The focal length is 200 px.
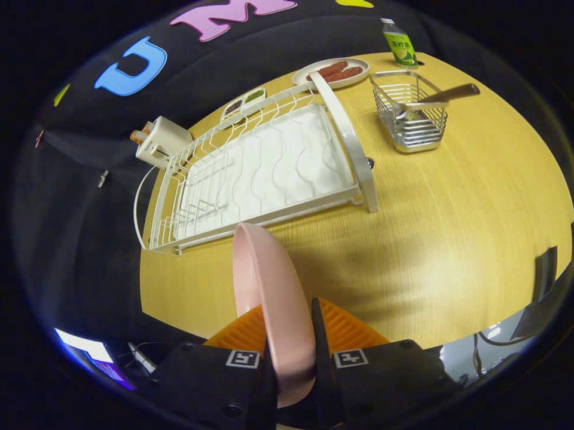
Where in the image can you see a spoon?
(437, 98)

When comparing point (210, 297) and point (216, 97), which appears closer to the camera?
point (210, 297)

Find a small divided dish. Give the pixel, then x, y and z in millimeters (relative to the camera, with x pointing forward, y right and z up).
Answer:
(243, 103), at (480, -133, 376)

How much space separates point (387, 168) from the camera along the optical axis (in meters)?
0.220

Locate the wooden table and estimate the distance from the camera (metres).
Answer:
[449,227], 0.156 metres

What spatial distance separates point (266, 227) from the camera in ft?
0.903

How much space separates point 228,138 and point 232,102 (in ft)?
0.840

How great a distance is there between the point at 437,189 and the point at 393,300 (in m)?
0.151

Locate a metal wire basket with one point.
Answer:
(411, 116)

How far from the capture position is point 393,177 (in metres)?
0.211

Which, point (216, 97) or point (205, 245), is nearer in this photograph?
point (205, 245)

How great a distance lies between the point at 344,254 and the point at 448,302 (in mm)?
138

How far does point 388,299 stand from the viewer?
165 millimetres

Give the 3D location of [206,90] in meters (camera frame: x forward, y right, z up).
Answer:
(0.539, -0.307, 0.533)

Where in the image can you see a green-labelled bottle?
[400, 43]

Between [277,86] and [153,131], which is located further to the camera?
[277,86]

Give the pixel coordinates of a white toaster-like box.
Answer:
[159,140]

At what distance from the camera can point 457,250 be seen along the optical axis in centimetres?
14.3

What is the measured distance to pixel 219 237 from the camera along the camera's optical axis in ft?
1.053

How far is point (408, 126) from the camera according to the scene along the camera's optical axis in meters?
0.171

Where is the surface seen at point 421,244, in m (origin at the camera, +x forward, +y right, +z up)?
(0.167, 0.139, -0.034)

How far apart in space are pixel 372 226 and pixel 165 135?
0.542 m

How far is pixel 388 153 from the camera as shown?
22.6 cm
